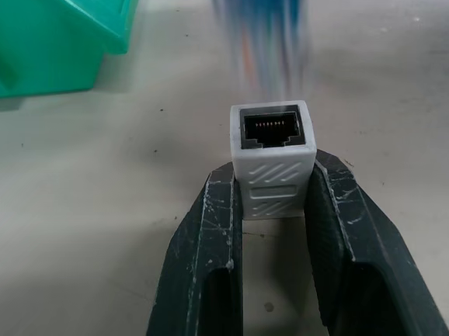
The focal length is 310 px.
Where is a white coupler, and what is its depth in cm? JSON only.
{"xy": [272, 157], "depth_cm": 7.7}
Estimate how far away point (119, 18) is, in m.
0.12
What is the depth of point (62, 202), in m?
0.11
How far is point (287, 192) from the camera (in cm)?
8.6
